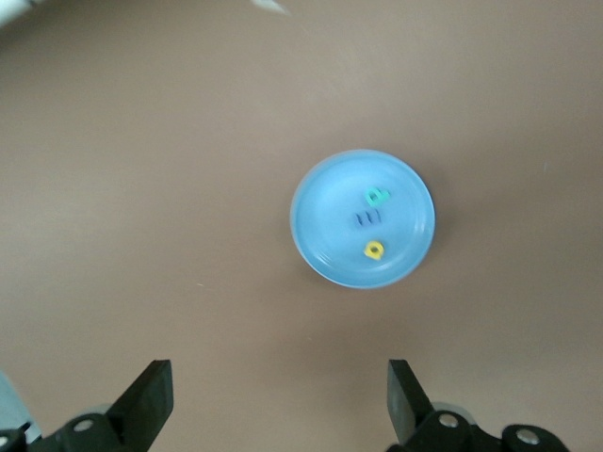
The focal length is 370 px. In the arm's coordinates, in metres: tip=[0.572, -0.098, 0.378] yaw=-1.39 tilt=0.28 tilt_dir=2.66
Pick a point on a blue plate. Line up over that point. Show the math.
Blue plate: at (363, 216)
Where the gripper would land: (342, 193)
Gap right in the picture ≈ 0.030 m
Gap up in the picture ≈ -0.032 m
Picture right, in the arm's axes = (cos(yaw), sin(yaw)) = (cos(-1.39), sin(-1.39)) = (0.180, -0.984)
Picture up, in the arm's axes = (-sin(yaw), cos(yaw)) = (0.984, 0.180)
Move = gap right · picture right + gap up · picture up = 0.030 · (0.180, -0.984) + (-0.032) · (0.984, 0.180) = (-0.026, -0.035) m
Goal = tip + move = (0.572, -0.098) + (-0.026, -0.035) = (0.546, -0.133) m
Length of the move = √((-0.026)² + (-0.035)²) = 0.044 m
Lined up already (within 0.02 m)? 0.044 ≥ 0.02, so no
